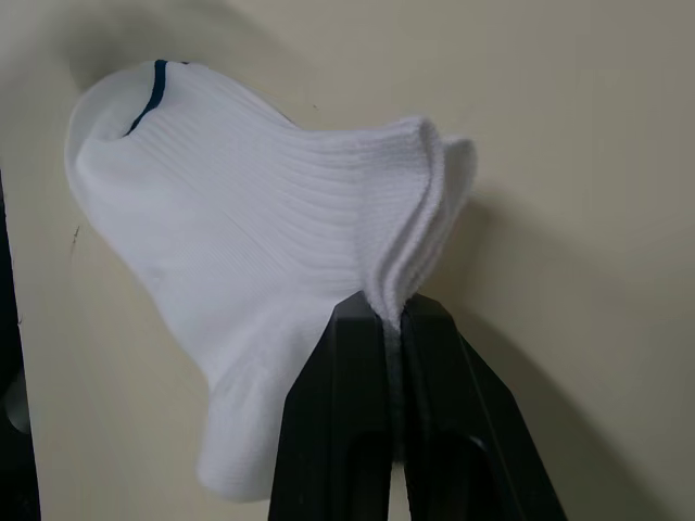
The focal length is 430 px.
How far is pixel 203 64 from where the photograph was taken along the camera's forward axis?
0.212 m

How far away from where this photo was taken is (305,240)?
0.117m

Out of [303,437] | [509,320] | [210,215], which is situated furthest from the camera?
[210,215]

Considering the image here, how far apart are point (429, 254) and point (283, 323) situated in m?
0.042

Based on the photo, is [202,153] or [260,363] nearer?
[260,363]

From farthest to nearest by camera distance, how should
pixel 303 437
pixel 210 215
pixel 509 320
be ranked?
pixel 210 215, pixel 509 320, pixel 303 437

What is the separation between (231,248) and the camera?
137mm

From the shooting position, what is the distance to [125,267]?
182 millimetres

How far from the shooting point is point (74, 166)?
191 mm

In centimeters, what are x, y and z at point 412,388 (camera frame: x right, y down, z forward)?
(1.0, 2.1, 6.7)

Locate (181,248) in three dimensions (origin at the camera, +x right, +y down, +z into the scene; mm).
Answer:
(-58, -3, 149)

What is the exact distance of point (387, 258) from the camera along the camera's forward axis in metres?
0.084

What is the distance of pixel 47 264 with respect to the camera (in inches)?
7.99

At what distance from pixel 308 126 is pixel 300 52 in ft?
0.141

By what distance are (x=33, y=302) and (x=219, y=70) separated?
140 millimetres

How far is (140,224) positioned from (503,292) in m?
0.134

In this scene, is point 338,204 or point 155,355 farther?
point 155,355

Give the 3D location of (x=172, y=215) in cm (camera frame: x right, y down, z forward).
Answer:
(-6.5, -1.6, 15.7)

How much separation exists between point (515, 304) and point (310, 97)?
118 millimetres

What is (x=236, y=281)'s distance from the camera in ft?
0.426

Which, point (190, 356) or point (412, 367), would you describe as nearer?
point (412, 367)

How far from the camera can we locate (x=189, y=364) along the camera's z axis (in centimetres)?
14.5

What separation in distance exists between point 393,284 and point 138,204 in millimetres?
128
